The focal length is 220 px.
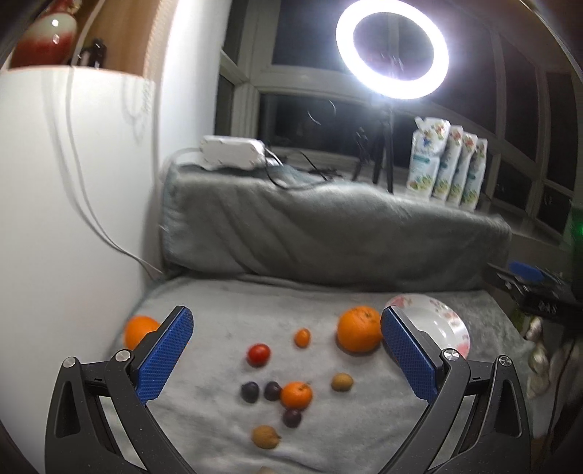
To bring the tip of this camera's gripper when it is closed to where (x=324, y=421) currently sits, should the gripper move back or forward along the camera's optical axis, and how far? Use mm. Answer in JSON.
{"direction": "forward", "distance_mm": 64}

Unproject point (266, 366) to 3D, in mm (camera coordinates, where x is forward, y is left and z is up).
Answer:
(265, 27, -165)

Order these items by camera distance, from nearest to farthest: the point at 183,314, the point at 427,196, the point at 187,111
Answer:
the point at 183,314 → the point at 187,111 → the point at 427,196

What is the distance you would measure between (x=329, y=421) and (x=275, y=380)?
8.8cm

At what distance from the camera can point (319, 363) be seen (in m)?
0.28

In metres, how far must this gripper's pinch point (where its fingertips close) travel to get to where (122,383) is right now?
0.10

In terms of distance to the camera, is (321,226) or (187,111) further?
(187,111)

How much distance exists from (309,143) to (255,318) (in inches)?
38.70

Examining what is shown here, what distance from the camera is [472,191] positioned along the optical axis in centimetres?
50.1

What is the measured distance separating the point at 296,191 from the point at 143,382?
0.33 metres

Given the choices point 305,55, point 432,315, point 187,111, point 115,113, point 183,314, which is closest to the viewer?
point 183,314

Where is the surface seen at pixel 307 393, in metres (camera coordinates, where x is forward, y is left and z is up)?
(0.209, -0.023, -0.169)

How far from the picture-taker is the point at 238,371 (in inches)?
9.88

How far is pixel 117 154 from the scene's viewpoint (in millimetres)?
239

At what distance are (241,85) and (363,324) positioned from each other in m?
1.05

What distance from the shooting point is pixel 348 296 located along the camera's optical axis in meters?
0.41

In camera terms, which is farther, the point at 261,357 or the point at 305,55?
the point at 305,55

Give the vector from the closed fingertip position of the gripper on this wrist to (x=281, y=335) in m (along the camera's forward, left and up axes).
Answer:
(0.186, 0.007, -0.105)

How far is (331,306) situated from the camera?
1.263ft

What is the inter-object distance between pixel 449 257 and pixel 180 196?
55.7 cm

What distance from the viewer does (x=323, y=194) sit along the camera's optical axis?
0.35m

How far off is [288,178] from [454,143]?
1.683 ft

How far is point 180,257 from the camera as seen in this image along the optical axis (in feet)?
1.19

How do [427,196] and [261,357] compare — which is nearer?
[261,357]

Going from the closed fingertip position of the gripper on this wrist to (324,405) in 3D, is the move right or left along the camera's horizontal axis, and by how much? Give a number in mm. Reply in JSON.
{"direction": "right", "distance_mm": 46}

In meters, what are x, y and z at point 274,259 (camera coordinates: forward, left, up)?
(0.401, 0.022, -0.029)

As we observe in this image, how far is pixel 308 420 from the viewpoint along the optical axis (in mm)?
196
